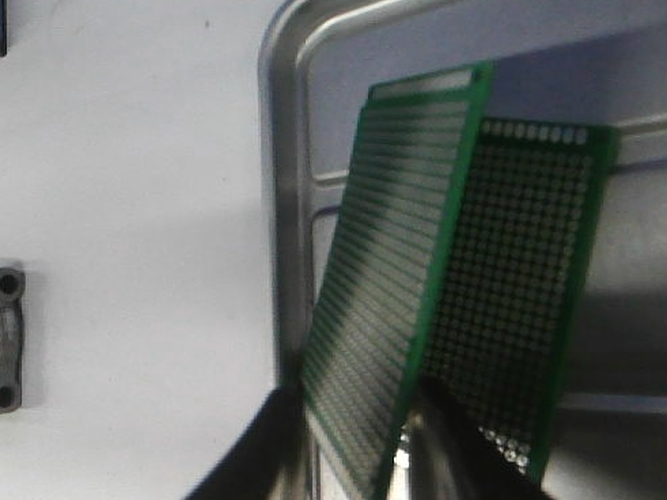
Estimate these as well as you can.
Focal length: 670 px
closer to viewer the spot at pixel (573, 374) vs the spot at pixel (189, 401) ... the spot at pixel (573, 374)
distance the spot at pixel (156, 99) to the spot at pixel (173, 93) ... 8 mm
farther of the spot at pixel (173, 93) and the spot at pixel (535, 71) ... the spot at pixel (173, 93)
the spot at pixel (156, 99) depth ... 214 mm
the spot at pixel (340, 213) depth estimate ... 157 mm
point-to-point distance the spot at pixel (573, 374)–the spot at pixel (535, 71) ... 62 mm
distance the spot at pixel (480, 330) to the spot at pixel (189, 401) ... 96 mm
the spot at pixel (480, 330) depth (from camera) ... 142 mm
